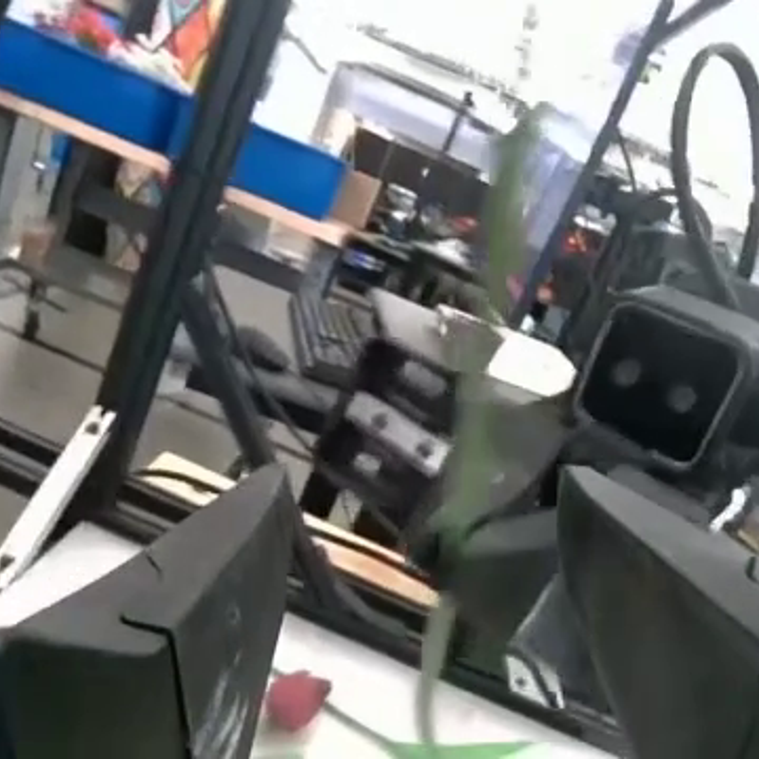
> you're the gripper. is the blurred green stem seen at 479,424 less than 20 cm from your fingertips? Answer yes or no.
Yes
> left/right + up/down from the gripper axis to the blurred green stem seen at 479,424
Right by 2.5 cm; down by 3.2 cm
